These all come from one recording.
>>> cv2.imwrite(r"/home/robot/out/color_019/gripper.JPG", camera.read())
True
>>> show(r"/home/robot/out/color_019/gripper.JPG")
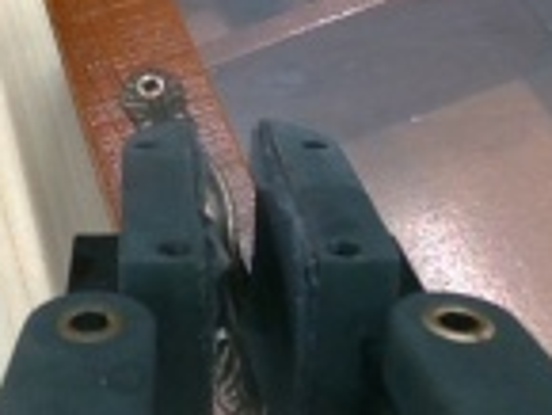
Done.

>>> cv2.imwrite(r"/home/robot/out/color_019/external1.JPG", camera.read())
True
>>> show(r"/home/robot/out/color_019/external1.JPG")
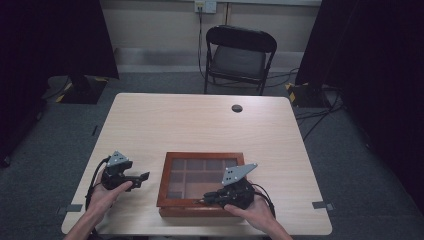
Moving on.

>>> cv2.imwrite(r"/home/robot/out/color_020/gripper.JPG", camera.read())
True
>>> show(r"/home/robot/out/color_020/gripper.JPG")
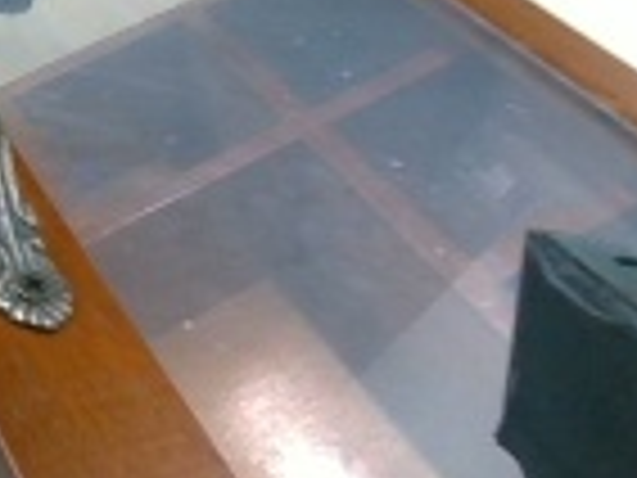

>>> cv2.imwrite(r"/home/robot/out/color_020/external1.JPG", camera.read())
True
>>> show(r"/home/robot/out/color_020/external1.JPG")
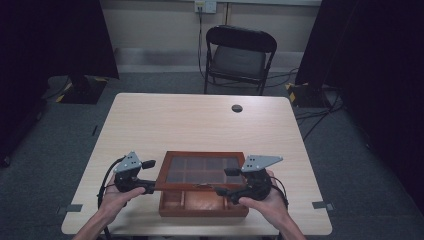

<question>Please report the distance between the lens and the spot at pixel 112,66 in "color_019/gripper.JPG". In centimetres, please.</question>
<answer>16.1</answer>
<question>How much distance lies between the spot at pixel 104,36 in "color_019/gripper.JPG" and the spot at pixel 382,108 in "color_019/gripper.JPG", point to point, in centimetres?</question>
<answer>6.0</answer>
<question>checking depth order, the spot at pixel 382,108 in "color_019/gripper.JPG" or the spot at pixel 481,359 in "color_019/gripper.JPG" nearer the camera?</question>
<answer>spot at pixel 481,359 in "color_019/gripper.JPG"</answer>
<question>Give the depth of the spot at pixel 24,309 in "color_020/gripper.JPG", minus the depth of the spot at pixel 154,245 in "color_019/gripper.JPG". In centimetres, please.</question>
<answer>2.9</answer>
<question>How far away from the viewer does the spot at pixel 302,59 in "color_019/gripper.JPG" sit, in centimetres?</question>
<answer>18.2</answer>
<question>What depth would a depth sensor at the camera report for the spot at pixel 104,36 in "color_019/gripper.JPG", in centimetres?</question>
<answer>16.5</answer>
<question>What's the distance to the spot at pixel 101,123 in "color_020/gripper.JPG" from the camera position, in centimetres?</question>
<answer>18.4</answer>
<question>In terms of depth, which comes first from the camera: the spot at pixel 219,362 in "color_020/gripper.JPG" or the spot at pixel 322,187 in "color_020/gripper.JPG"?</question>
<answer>spot at pixel 219,362 in "color_020/gripper.JPG"</answer>
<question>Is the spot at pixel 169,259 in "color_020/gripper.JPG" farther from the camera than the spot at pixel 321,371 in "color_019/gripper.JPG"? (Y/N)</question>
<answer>Y</answer>
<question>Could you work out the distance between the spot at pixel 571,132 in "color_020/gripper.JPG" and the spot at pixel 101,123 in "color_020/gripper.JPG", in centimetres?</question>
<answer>12.7</answer>
